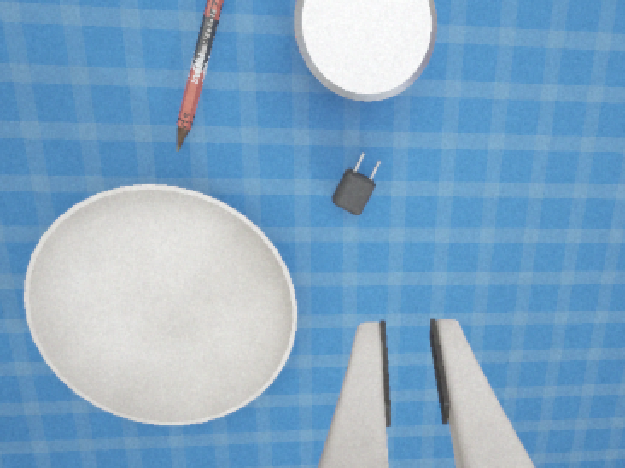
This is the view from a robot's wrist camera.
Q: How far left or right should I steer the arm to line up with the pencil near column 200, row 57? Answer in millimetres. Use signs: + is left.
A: +116
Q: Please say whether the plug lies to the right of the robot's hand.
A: No.
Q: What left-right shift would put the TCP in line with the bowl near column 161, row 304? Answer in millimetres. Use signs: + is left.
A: +169
